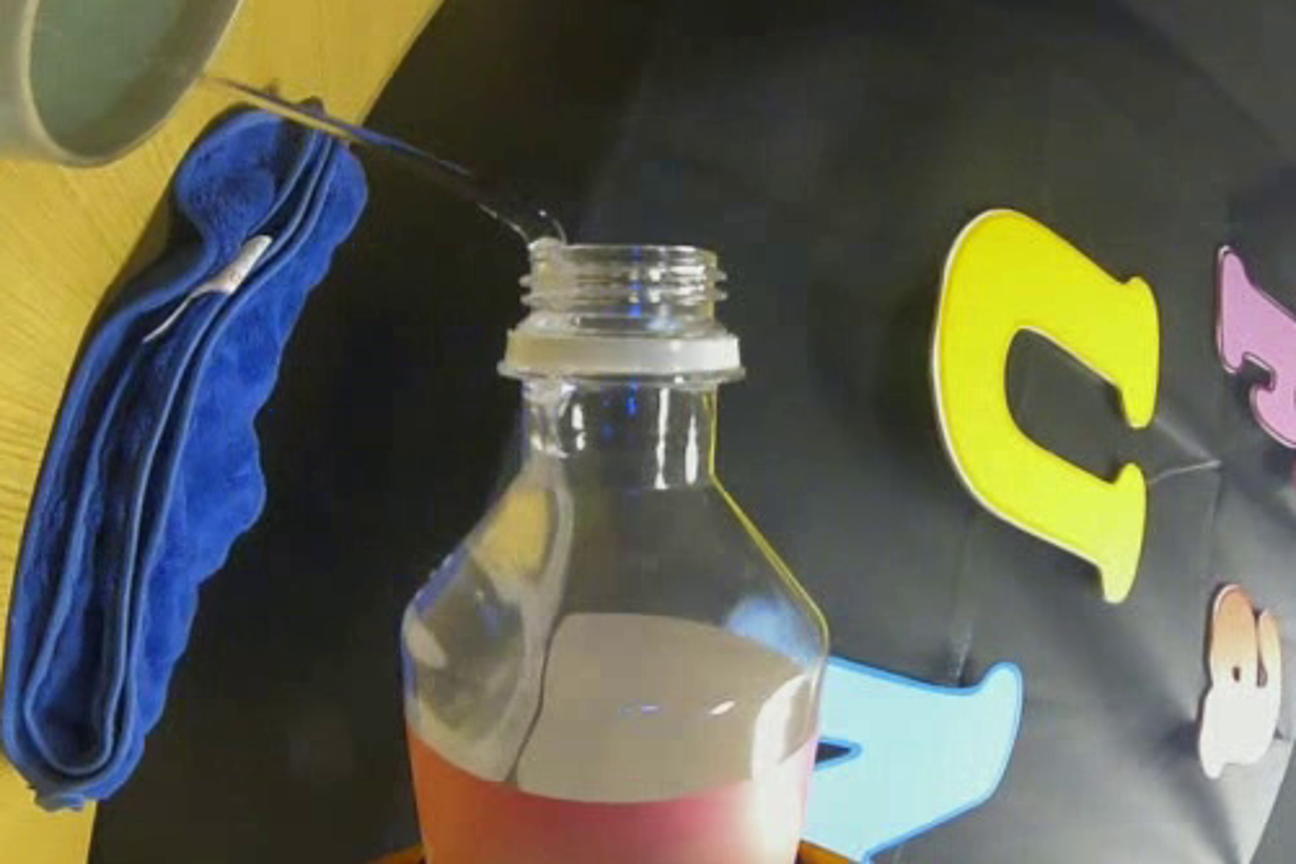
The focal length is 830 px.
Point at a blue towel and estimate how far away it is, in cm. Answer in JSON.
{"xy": [146, 479], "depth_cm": 26.6}
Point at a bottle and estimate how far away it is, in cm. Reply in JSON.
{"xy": [616, 642], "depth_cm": 9.3}
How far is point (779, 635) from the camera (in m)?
0.099
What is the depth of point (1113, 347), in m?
0.711
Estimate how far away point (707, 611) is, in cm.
9.6
